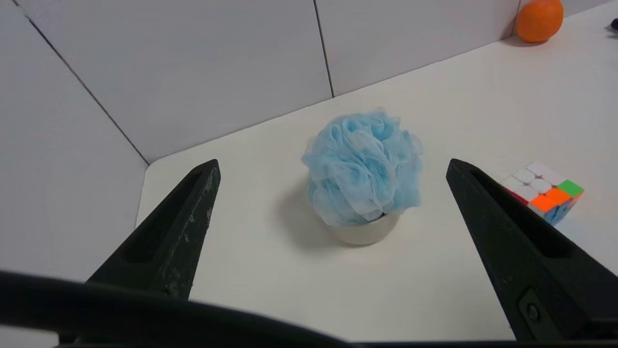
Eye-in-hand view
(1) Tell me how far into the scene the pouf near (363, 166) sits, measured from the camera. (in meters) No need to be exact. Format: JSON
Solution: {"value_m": 0.31}
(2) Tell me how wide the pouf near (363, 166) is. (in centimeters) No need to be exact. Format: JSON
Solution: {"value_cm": 12}
